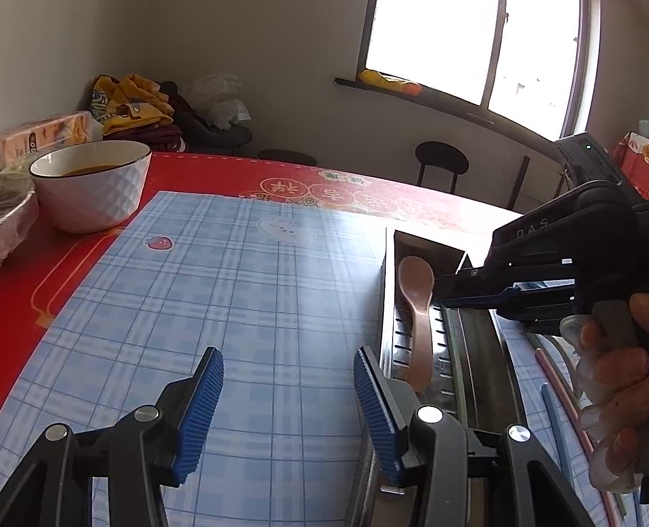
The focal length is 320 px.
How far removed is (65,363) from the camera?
0.477 ft

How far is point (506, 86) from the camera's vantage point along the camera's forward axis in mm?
1301

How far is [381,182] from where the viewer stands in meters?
0.602

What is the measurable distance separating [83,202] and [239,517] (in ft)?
0.956

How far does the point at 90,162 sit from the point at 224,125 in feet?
2.332

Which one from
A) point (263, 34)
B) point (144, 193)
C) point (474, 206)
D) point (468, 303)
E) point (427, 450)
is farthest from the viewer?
point (263, 34)

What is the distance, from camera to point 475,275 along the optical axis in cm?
19.0

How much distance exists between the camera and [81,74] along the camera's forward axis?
570 mm

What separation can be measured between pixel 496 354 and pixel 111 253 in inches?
13.03

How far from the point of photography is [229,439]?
144mm

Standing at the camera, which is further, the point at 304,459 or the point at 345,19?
the point at 345,19

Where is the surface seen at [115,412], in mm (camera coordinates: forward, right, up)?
(134, -113, -83)

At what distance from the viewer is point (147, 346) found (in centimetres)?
18.0

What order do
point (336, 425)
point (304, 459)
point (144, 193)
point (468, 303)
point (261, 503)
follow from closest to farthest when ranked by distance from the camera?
point (261, 503), point (304, 459), point (336, 425), point (468, 303), point (144, 193)

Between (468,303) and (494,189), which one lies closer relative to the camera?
(468,303)

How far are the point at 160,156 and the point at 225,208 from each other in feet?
0.876

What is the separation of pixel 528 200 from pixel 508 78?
67.1 cm

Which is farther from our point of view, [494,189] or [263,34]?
[494,189]

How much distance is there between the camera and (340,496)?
0.425ft

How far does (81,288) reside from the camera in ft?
0.668

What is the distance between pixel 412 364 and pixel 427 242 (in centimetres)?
15.0

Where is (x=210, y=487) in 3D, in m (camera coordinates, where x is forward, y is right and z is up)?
(0.118, -0.051, -0.107)

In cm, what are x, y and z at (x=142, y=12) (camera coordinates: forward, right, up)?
(76.2, -62.7, 94.4)
